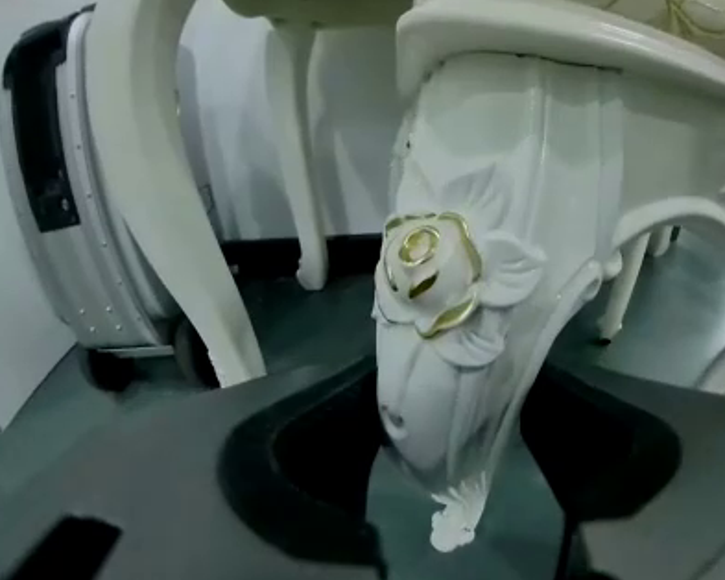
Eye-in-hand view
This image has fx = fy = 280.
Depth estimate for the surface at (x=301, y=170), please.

19.4 in

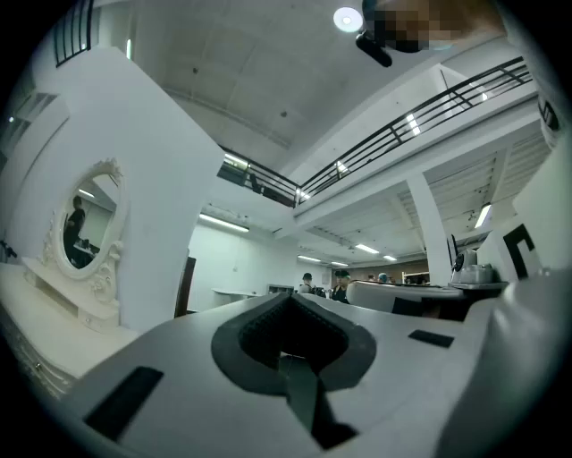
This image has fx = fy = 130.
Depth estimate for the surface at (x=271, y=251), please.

148.8 in

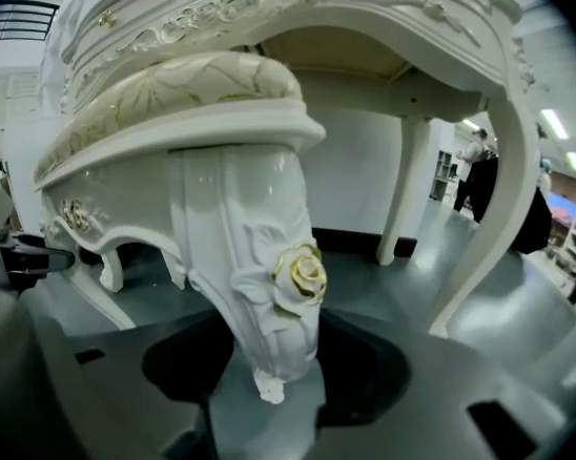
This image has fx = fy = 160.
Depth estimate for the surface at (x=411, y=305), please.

16.3 in

